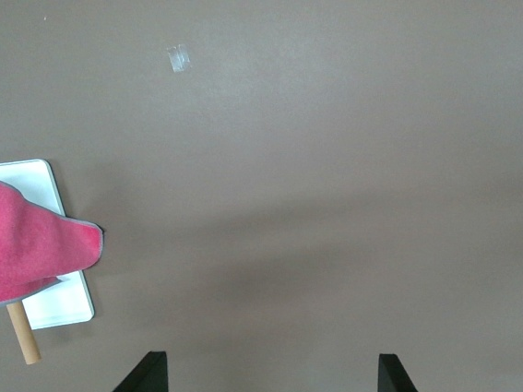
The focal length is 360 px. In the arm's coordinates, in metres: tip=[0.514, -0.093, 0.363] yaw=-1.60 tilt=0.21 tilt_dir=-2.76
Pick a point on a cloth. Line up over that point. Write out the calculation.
Cloth: at (45, 244)
Going straight down, the gripper lands at: (268, 200)
Error right in the image: about -0.274 m
Error up in the image: about -0.031 m
Image right, in the arm's axes = (cos(yaw), sin(yaw)) = (cos(-1.60), sin(-1.60)) = (-0.029, -1.000)
Image up, in the arm's axes = (-sin(yaw), cos(yaw)) = (1.000, -0.029)
Move = error right * image right + error up * image up = -0.274 * (-0.029, -1.000) + (-0.031) * (1.000, -0.029) = (-0.023, 0.275) m
New position = tip + move = (0.514, -0.093) + (-0.023, 0.275) = (0.491, 0.182) m
Distance to move = sqrt((-0.023)^2 + 0.275^2) = 0.276 m
Lined up to begin with (within 0.02 m)? 0.276 >= 0.02, so no
